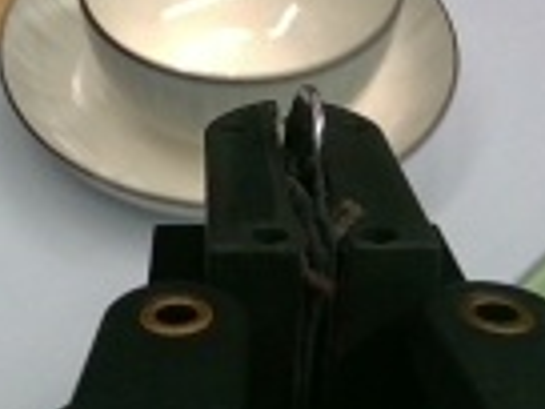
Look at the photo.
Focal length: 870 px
Q: Which sits in front relative to the camera, the spot at pixel (166, 262) or the spot at pixel (538, 386)?
A: the spot at pixel (538, 386)
Q: Going by depth from the camera, is the spot at pixel (70, 258) the nearer one relative to the spot at pixel (226, 206)? True or false?
A: false
Q: Does the spot at pixel (198, 358) lie beyond 30 mm of the camera? True or false?
A: true
Q: I wonder if the spot at pixel (418, 26) is further away from the camera than the spot at pixel (282, 386). True or false?
A: true
Q: Measure how far the spot at pixel (538, 386) and the spot at pixel (166, 262) are from each other. I need it in mm.
A: 40 mm
Q: Straight-line distance, the spot at pixel (282, 386) to the spot at pixel (226, 206) (mm)?
A: 18 mm
Q: The spot at pixel (198, 358) and the spot at pixel (70, 258): distance (mm)?
A: 249 mm
